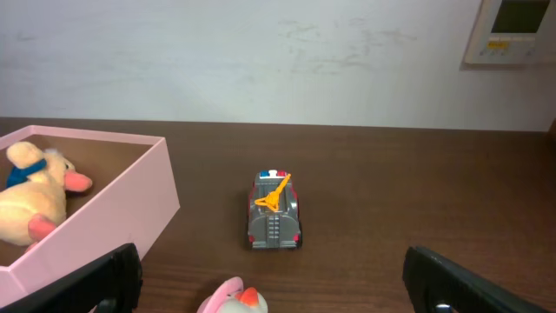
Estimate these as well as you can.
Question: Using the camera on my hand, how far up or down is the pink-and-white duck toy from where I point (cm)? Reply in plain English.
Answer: Estimate: 12.5 centimeters down.

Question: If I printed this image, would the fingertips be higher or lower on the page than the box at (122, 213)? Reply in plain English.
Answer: In the image, the fingertips appear lower than the box at (122, 213).

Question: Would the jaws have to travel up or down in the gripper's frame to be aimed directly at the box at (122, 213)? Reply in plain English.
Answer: Shift down.

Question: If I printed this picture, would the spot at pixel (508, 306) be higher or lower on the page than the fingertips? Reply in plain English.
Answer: The spot at pixel (508, 306) is lower in the picture.

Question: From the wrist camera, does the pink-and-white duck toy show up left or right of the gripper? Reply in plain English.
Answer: I'd say left.

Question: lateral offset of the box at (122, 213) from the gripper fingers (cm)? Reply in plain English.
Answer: Should be 14.2 centimeters to the left.

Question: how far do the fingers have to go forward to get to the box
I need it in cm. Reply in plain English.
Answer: 14.1 centimeters more.

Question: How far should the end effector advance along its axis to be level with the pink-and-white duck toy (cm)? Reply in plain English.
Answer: 8.2 centimeters in the pointing direction.

